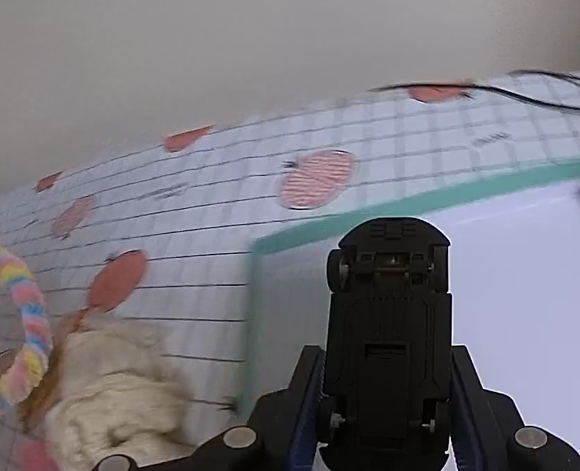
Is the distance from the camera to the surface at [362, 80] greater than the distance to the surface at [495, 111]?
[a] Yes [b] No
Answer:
a
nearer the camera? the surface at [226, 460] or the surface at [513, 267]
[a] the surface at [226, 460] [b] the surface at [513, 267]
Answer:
a
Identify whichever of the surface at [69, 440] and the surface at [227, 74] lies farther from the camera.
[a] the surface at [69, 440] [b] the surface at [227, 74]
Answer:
b
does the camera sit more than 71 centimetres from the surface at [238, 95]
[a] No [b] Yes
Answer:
a
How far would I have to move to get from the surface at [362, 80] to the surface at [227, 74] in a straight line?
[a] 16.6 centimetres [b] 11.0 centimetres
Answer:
a
